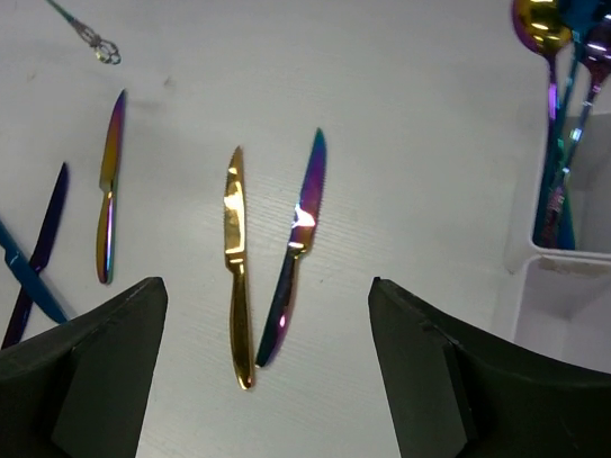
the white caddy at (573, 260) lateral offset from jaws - right by 17.5 cm
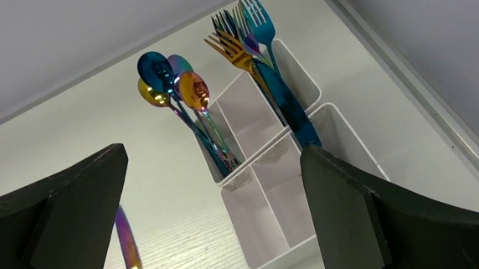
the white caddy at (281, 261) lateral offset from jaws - right by 6.8 cm
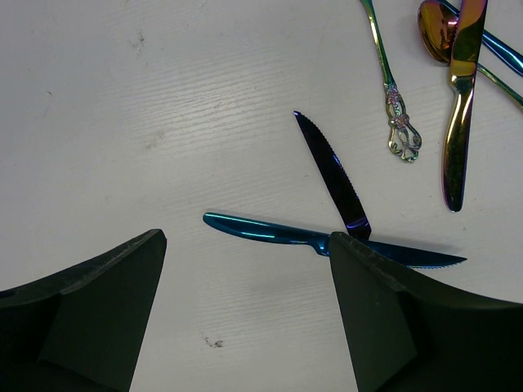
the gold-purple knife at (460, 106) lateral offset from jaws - right by 16.4 cm
